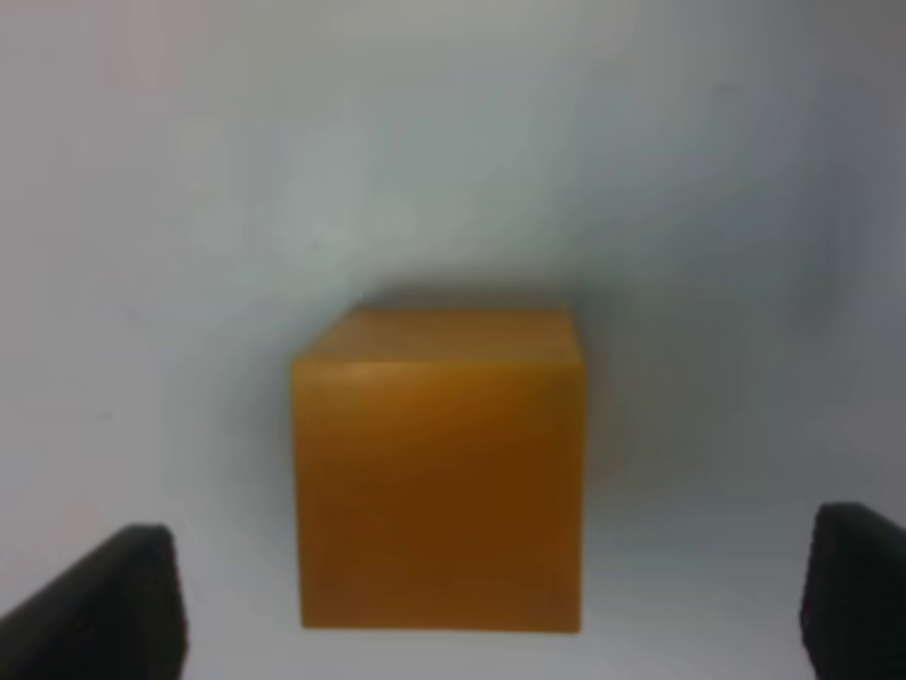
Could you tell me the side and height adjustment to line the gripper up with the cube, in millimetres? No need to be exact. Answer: I'd say 4mm left and 12mm up.
